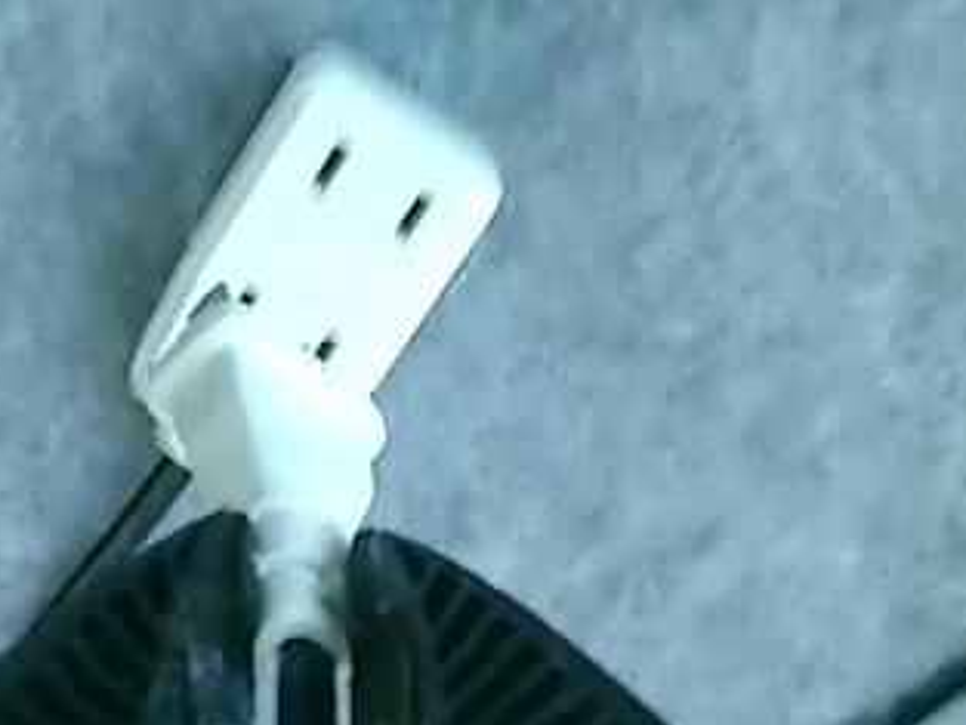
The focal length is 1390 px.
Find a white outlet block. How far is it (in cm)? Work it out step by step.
Location: (353, 208)
Endpoints: (210, 206), (417, 330)
Span in pixels = sqrt((417 - 210)^2 + (330 - 206)^2) = 241 px
Physical span ≈ 3.0 cm
Depth = focal length * physical span / span in pixels = 1390 * 3.0 / 241 = 17.3 cm
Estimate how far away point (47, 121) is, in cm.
18.4
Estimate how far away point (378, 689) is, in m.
0.116
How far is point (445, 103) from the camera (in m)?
0.187
